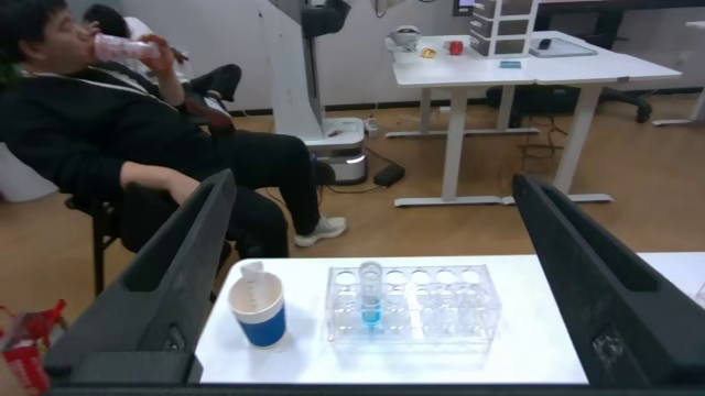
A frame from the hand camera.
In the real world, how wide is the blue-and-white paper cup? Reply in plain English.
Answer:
Probably around 71 millimeters.
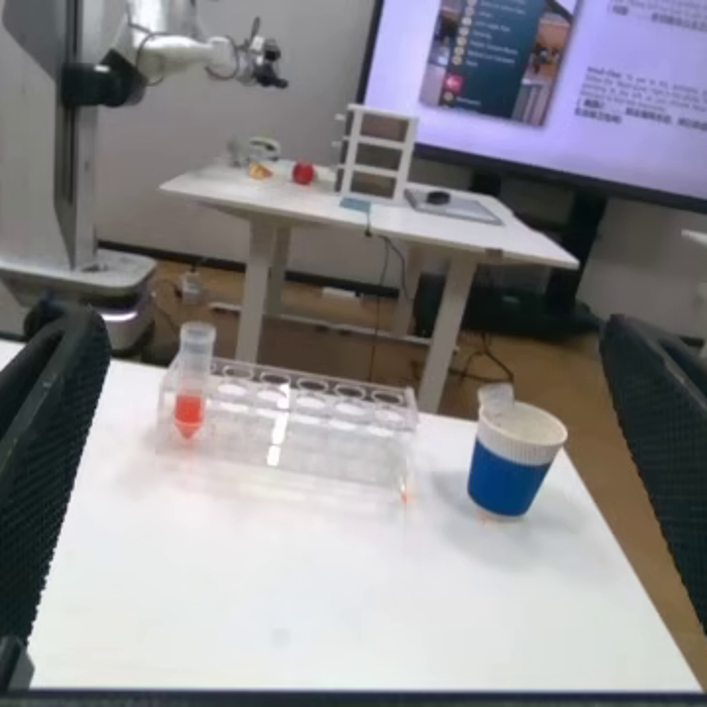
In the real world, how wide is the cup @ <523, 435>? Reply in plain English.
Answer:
Probably around 65 millimeters.
